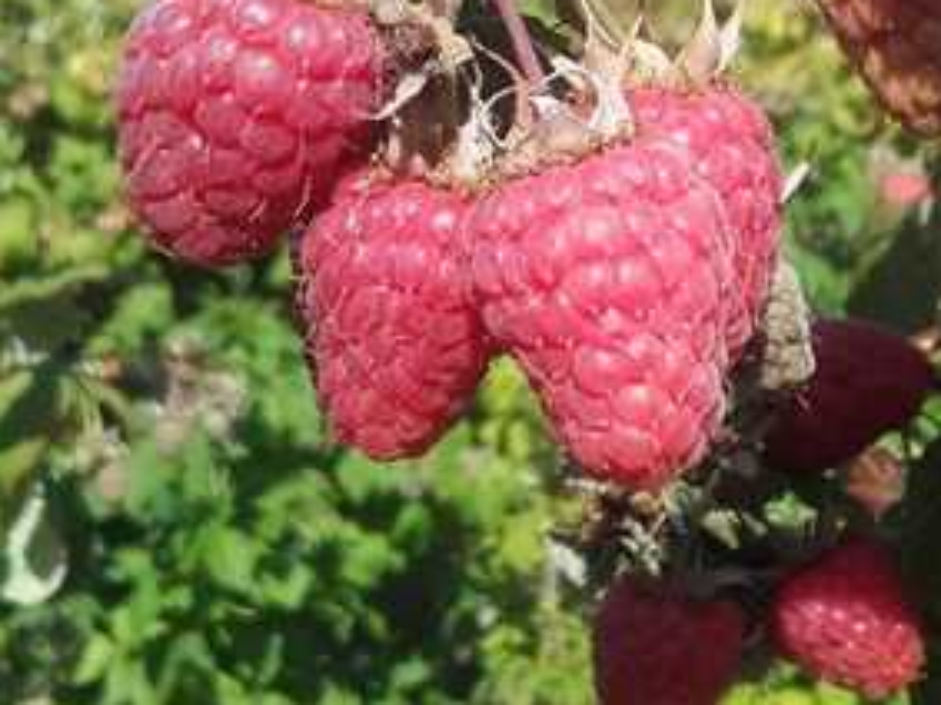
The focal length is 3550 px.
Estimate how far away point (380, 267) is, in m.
0.269
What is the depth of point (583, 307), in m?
0.264
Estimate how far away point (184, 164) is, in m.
0.269
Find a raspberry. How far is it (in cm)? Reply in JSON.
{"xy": [610, 304], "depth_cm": 26.3}
